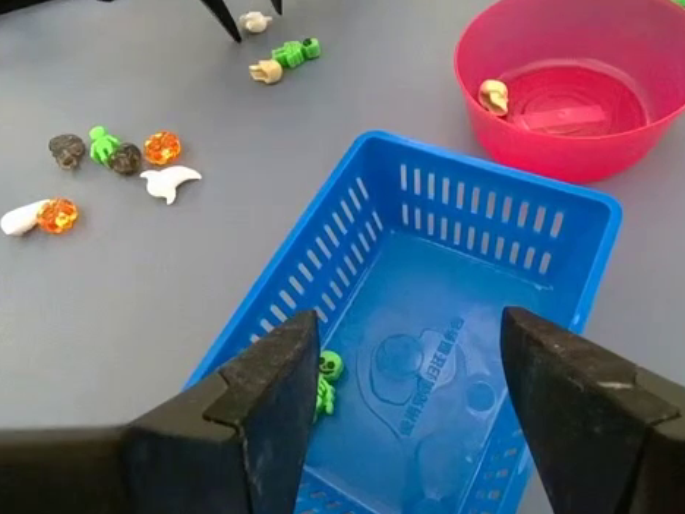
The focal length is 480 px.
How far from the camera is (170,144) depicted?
320mm

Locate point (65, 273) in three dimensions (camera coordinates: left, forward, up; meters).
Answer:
(0.166, 0.291, -0.010)

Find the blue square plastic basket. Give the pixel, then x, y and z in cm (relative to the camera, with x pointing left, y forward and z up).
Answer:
[401,359], at (-2.7, 21.5, -4.6)

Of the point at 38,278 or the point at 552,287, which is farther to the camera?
the point at 38,278

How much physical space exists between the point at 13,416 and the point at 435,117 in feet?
0.93

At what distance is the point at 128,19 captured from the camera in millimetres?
434

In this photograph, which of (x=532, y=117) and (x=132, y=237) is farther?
(x=132, y=237)

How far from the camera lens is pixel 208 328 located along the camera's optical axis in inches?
9.80

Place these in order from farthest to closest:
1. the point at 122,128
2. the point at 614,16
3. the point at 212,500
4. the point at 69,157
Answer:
1. the point at 122,128
2. the point at 69,157
3. the point at 614,16
4. the point at 212,500

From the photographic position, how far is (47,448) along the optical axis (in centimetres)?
3.6

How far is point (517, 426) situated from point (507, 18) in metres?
0.22

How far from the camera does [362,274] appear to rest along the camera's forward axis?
24.0 centimetres

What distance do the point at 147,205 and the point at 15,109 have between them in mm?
188

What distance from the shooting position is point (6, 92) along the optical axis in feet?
1.34

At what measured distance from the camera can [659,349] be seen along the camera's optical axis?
194mm

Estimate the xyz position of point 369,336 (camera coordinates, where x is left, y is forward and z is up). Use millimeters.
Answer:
(-13, 224, -37)

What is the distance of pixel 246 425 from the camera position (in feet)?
0.20

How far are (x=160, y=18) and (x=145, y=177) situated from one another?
0.20m
